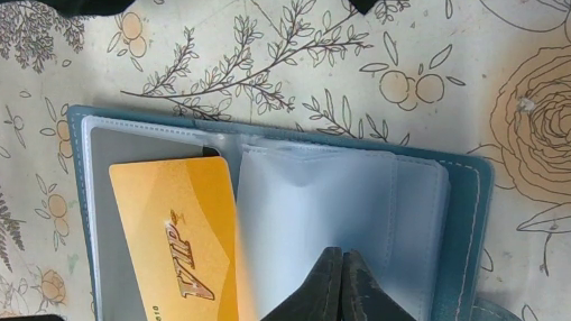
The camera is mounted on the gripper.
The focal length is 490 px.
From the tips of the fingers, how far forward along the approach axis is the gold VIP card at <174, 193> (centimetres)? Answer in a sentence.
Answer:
The along-axis distance from the fingertips to the gold VIP card at <174, 193> works out to 2.6 centimetres.
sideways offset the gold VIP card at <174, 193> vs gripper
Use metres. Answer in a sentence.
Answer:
To be in line with the gold VIP card at <174, 193>, the fingertips should slide 0.057 metres to the left.
